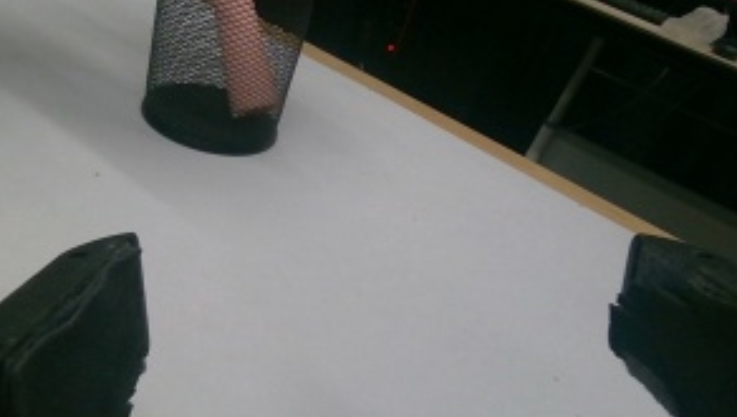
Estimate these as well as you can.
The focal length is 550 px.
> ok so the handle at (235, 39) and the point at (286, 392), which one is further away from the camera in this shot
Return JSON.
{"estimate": "handle at (235, 39)"}
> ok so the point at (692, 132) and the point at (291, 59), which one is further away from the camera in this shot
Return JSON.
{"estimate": "point at (692, 132)"}
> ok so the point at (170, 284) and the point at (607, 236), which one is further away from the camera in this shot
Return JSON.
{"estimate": "point at (607, 236)"}
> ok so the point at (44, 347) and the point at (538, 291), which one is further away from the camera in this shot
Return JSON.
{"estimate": "point at (538, 291)"}
